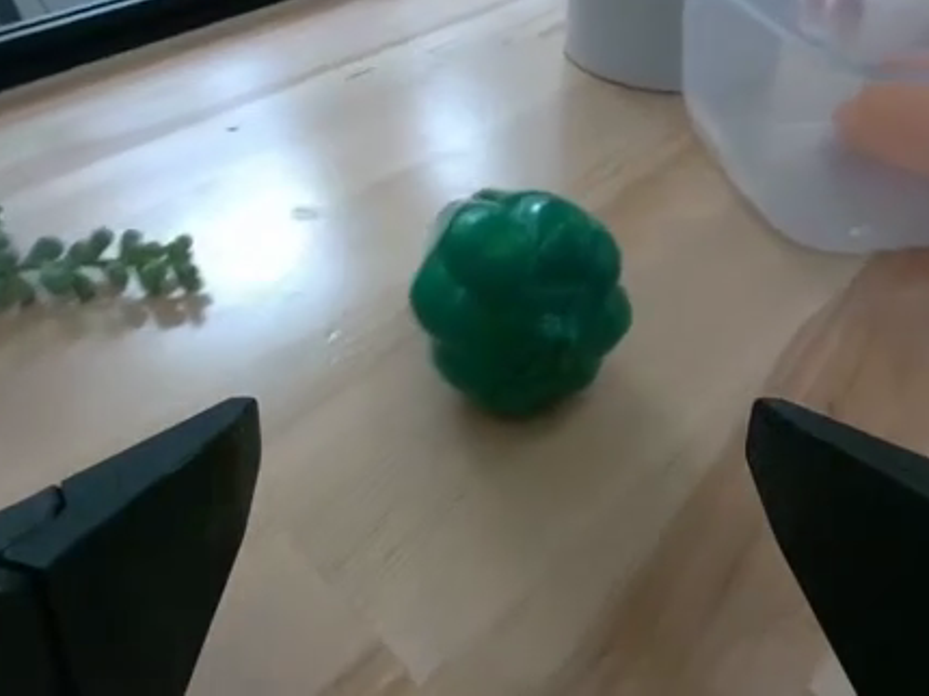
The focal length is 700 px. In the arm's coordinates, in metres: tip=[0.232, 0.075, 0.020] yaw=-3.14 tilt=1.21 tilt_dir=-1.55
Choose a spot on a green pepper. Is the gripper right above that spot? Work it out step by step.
Green pepper: pixel (521, 301)
Where the gripper would land: (516, 573)
Offset right in the image ≈ 0.003 m
Offset up in the image ≈ 0.038 m
Image right, in the arm's axes = (cos(yaw), sin(yaw)) = (cos(-3.14), sin(-3.14)) = (-1.000, -0.002)
Image up, in the arm's axes = (-sin(yaw), cos(yaw)) = (0.002, -1.000)
Move = offset right · image right + offset up · image up = 0.003 · (-1.000, -0.002) + 0.038 · (0.002, -1.000) = (-0.003, -0.038) m
Goal = tip + move = (0.232, 0.075) + (-0.003, -0.038) = (0.229, 0.037) m
Length of the move = √((-0.003)² + (-0.038)²) = 0.038 m
Lined up (within 0.02 m)? 0.038 ≥ 0.02, so no
